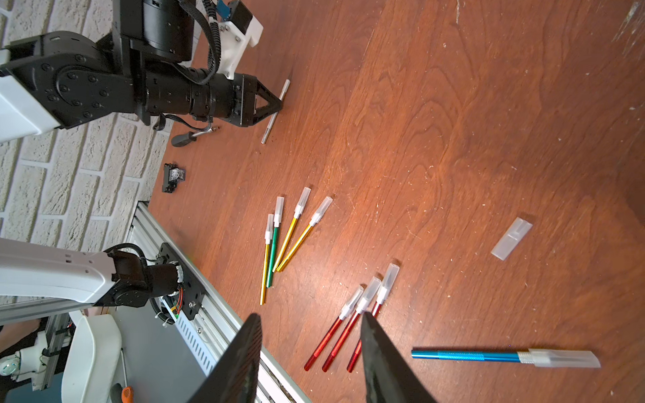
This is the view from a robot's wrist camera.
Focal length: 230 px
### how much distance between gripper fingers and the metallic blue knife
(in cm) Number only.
22

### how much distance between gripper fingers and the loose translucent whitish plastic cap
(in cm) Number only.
23

